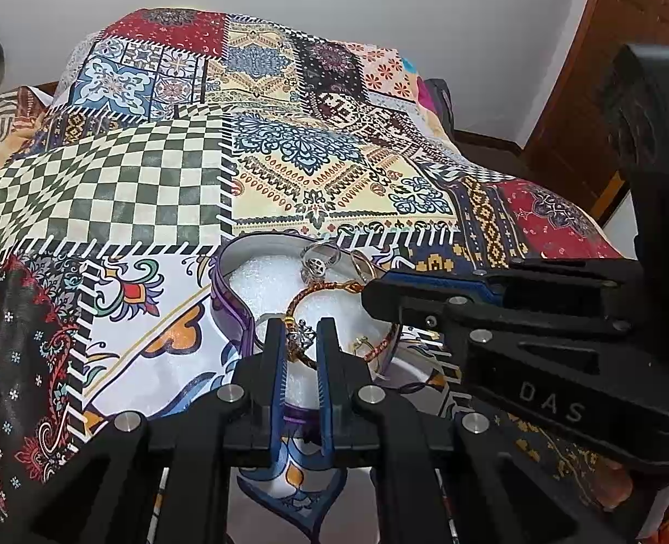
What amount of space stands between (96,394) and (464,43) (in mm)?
1895

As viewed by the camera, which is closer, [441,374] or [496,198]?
[441,374]

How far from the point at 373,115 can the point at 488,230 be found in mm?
398

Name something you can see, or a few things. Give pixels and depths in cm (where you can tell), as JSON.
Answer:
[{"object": "small sparkly ring", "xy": [303, 336]}, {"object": "patchwork bed cover", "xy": [204, 177], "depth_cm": 21.3}, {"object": "silver ring", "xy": [321, 261]}, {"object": "purple heart-shaped jewelry box", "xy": [228, 307], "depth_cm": 14.7}, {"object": "red-gold braided bracelet", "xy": [330, 294]}]

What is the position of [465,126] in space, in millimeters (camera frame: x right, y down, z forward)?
(817, -862, 1805)

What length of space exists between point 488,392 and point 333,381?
4.3 cm

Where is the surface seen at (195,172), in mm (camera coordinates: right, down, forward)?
(-96, -69, 212)

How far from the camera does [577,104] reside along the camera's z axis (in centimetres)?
141.1

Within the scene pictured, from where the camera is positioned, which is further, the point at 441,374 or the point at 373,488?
the point at 441,374

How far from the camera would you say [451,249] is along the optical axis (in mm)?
243

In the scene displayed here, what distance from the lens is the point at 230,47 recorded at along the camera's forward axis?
0.51 m

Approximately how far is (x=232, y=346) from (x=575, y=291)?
16.1cm

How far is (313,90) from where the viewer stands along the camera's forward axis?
1.750 ft

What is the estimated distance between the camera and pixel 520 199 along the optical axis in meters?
0.31

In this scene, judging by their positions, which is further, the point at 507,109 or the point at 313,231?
the point at 507,109

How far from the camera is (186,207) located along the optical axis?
203 millimetres

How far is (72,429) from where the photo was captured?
0.11 m

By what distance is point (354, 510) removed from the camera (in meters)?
0.12
